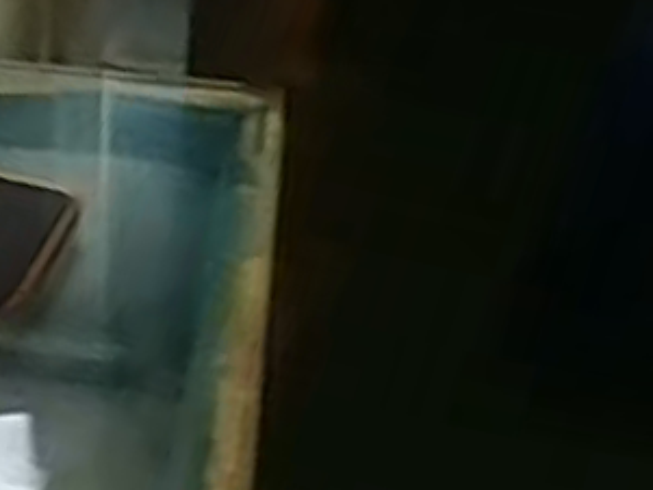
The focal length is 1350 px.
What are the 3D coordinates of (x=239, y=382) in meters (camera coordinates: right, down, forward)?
(-0.028, 0.044, 0.436)

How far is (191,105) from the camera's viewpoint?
1.887 feet

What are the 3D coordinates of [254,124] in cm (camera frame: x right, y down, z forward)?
(-3.0, -5.0, 56.6)

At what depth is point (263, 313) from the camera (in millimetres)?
450

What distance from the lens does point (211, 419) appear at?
426 mm

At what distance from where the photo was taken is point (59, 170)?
59.7cm

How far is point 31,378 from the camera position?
64.7 centimetres

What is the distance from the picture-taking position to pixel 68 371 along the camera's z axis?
0.661 metres

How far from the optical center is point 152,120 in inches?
22.50

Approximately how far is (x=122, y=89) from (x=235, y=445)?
0.710ft

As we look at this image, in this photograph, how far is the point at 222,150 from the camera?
0.577 m

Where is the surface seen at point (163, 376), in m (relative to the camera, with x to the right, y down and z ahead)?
(-0.081, 0.065, 0.676)

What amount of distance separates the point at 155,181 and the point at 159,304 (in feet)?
0.304

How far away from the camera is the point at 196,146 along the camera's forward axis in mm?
574
